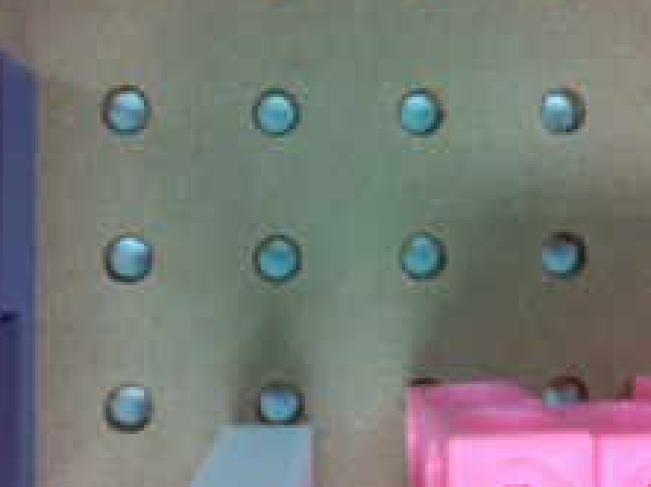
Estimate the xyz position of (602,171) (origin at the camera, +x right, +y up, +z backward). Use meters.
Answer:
(0.050, 0.013, -0.159)

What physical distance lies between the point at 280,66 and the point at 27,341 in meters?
0.062

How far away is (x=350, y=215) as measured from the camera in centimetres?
15.7

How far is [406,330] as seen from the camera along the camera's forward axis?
0.518 ft

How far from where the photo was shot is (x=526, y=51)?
0.519 feet

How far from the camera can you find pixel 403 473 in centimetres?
15.8

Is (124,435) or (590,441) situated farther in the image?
(124,435)

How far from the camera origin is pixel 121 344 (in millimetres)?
155

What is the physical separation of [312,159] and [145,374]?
0.152 ft

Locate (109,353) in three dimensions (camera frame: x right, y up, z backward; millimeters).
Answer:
(-37, -19, -155)

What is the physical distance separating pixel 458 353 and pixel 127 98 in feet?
0.239

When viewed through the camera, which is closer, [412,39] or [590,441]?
[590,441]

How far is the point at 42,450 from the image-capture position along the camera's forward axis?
155 millimetres

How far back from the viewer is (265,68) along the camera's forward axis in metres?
0.156

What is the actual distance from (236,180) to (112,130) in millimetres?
22

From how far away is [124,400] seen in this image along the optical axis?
157 mm

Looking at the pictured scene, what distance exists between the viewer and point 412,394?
0.153 metres

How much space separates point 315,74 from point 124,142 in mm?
35

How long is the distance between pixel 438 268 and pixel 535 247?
18 mm

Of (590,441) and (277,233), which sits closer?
(590,441)

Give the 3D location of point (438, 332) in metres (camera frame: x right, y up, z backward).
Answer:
(0.020, -0.016, -0.158)
